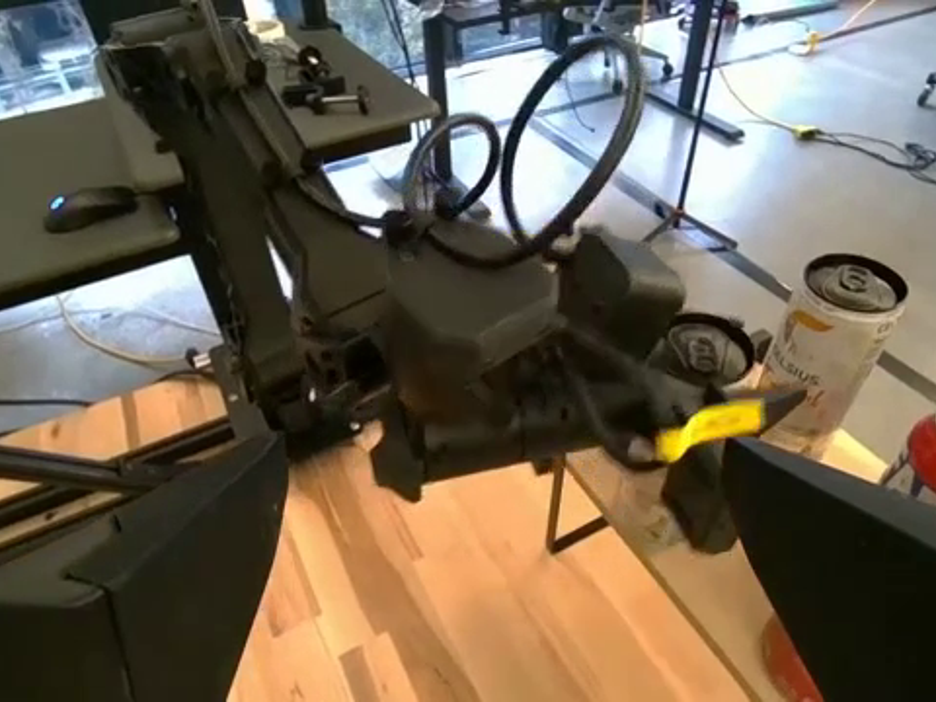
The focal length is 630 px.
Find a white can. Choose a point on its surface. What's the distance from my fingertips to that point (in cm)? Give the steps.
Where the fingertips would meet: pixel (522, 458), depth ≈ 10.9 cm
White can: pixel (845, 309), depth ≈ 34.9 cm
Forward = object depth - fingertip depth = 34.9 - 10.9 = 24.0 cm
Right of the fingertips ≈ 20.4 cm
Down from the fingertips ≈ -4.2 cm
Straight-line distance = sqrt(forward^2 + right^2 + down^2) = sqrt(24.0^2 + 20.4^2 + (-4.2)^2) = 31.8 cm
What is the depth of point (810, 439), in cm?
41.3
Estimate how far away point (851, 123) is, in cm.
310.4
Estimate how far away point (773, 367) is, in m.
0.406
